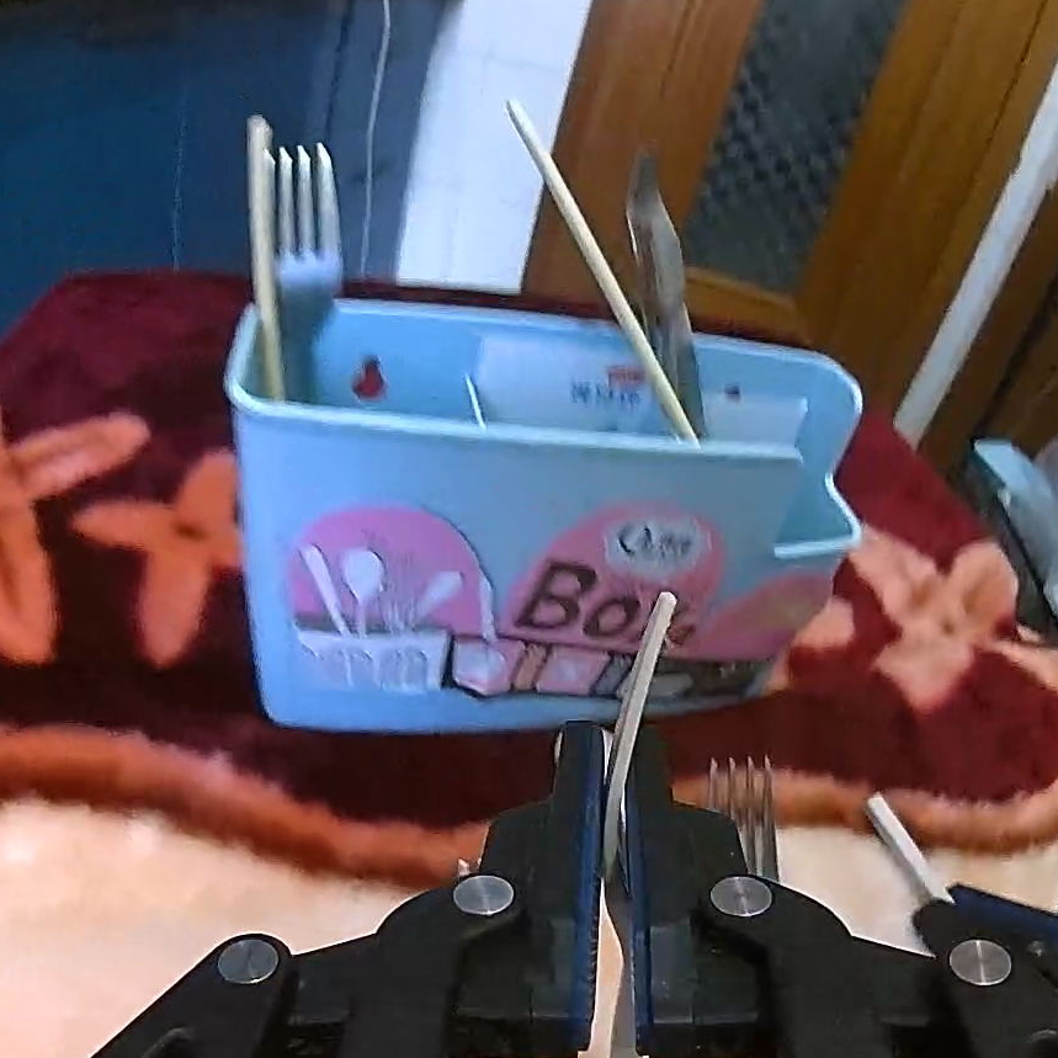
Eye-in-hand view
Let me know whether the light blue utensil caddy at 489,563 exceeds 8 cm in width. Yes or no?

yes

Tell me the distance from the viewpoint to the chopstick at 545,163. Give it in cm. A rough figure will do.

I'd estimate 20 cm.

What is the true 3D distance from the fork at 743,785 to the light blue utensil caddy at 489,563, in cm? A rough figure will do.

That's roughly 12 cm.

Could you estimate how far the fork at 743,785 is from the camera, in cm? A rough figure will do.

Estimated at 25 cm.

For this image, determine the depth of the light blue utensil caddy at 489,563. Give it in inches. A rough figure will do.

I'd estimate 8 in.

